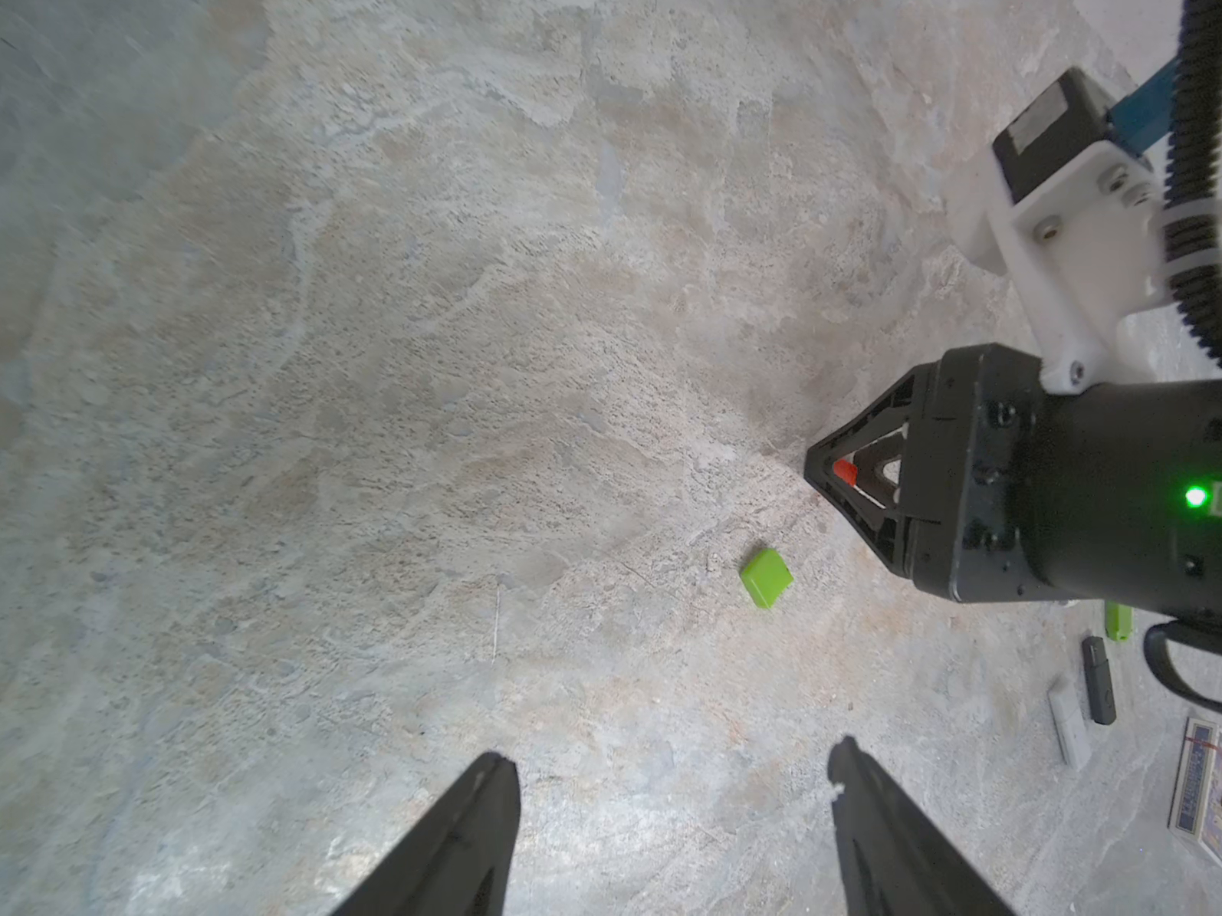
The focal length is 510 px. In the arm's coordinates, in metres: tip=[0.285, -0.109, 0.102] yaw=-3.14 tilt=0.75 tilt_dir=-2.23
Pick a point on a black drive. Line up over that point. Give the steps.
Black drive: at (1098, 682)
Going straight down, the gripper lands at: (547, 665)
Offset right in the image: about 0.362 m
Offset up in the image: about -0.051 m
Image right, in the arm's axes = (cos(yaw), sin(yaw)) = (cos(-3.14), sin(-3.14)) = (-1.000, -0.002)
Image up, in the arm's axes = (-sin(yaw), cos(yaw)) = (0.002, -1.000)
Move = offset right * image right + offset up * image up = 0.362 * (-1.000, -0.002) + (-0.051) * (0.002, -1.000) = (-0.362, 0.050) m
New position = tip + move = (0.285, -0.109) + (-0.362, 0.050) = (-0.077, -0.059) m
Length of the move = sqrt((-0.362)^2 + 0.050^2) = 0.365 m
Already lined up (within 0.02 m)? 0.365 >= 0.02, so no
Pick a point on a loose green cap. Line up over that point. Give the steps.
Loose green cap: at (767, 579)
Going straight down, the gripper lands at: (547, 665)
Offset right in the image: about 0.086 m
Offset up in the image: about 0.023 m
Image right, in the arm's axes = (cos(yaw), sin(yaw)) = (cos(-3.14), sin(-3.14)) = (-1.000, -0.002)
Image up, in the arm's axes = (-sin(yaw), cos(yaw)) = (0.002, -1.000)
Move = offset right * image right + offset up * image up = 0.086 * (-1.000, -0.002) + 0.023 * (0.002, -1.000) = (-0.086, -0.023) m
New position = tip + move = (0.285, -0.109) + (-0.086, -0.023) = (0.199, -0.132) m
Length of the move = sqrt((-0.086)^2 + (-0.023)^2) = 0.089 m
Already lined up (within 0.02 m)? 0.089 >= 0.02, so no
